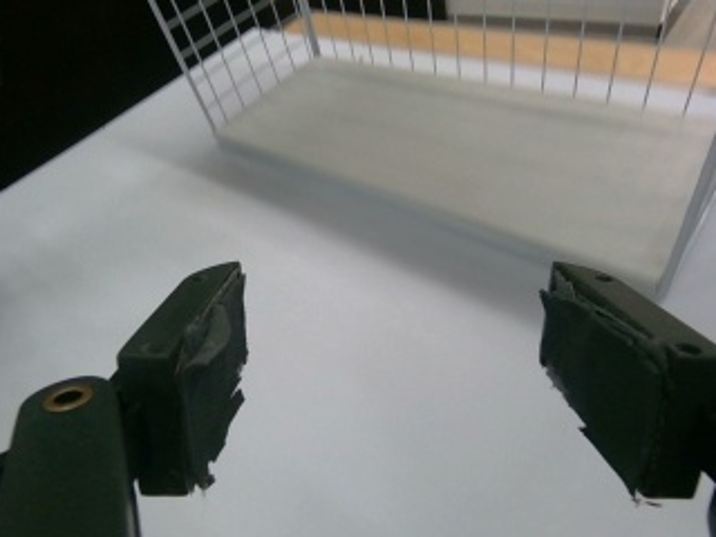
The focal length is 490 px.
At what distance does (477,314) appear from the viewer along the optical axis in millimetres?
283

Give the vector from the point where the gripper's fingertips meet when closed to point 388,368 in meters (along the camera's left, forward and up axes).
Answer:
(-0.009, 0.161, -0.049)

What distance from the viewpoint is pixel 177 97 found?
564mm

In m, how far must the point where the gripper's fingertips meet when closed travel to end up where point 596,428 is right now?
0.049

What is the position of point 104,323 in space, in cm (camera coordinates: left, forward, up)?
(18.3, 34.6, -3.9)

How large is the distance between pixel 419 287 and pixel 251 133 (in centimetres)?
23.9

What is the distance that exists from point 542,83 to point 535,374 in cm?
26.2

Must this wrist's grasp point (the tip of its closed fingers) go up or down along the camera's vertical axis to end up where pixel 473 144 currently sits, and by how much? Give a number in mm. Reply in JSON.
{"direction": "up", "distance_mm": 99}

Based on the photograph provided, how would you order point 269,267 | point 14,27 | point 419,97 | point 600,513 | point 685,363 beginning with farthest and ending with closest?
1. point 14,27
2. point 419,97
3. point 269,267
4. point 600,513
5. point 685,363

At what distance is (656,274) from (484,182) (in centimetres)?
12.1

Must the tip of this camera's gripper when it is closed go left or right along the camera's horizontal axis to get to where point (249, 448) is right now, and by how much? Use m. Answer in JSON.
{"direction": "left", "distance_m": 0.066}

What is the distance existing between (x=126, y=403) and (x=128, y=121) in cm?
56.7

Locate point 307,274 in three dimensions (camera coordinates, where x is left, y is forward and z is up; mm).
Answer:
(35, 335, -4)

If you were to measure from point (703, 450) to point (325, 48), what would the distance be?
21.77 inches

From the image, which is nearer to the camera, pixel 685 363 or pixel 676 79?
pixel 685 363

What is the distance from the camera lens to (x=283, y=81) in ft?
1.641

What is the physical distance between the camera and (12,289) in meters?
0.394

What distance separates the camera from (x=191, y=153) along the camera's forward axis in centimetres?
47.5

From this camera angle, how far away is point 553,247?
0.932 feet

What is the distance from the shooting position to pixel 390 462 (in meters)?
0.239

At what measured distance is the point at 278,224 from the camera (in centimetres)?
37.6

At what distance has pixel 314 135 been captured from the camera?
41.7 cm

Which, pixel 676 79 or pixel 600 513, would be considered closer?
pixel 600 513

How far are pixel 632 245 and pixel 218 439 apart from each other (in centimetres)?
26.2

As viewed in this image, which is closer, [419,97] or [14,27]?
[419,97]

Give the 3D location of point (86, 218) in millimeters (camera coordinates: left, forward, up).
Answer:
(249, 440, 46)

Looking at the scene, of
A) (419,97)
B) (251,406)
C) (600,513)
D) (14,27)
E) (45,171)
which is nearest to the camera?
(600,513)
